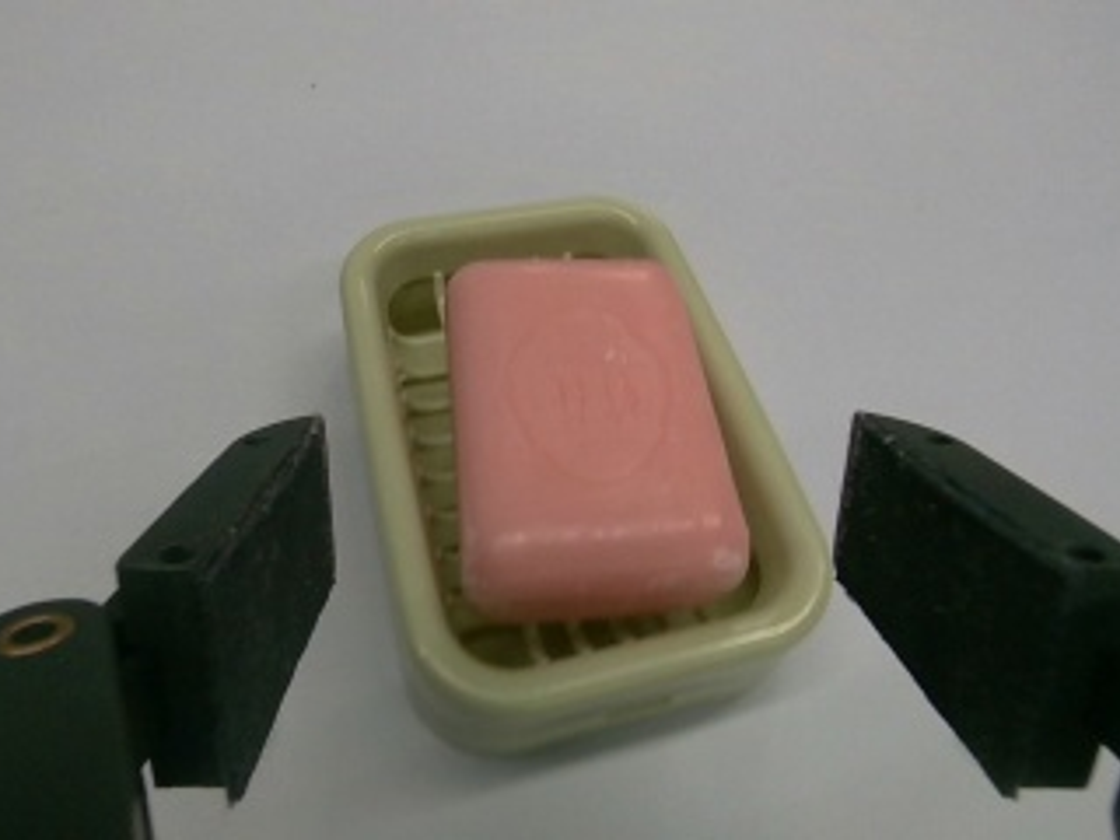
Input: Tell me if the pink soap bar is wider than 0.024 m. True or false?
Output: True
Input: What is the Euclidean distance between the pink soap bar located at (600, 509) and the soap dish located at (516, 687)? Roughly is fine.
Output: 0.03 m
